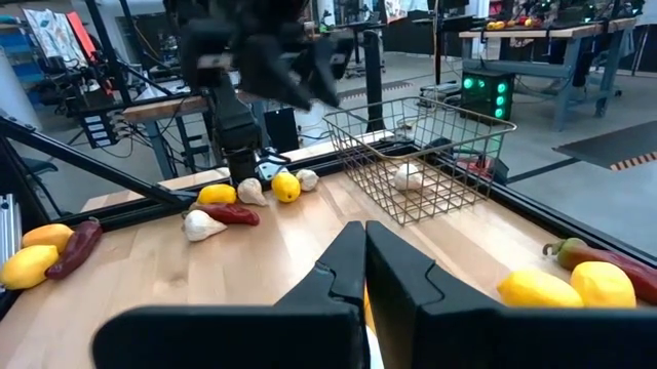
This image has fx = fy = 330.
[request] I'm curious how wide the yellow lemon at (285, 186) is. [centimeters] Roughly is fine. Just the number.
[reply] 5
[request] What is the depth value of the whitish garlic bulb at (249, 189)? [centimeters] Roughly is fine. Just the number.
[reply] 62
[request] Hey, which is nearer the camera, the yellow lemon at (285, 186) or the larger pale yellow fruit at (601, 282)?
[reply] larger pale yellow fruit
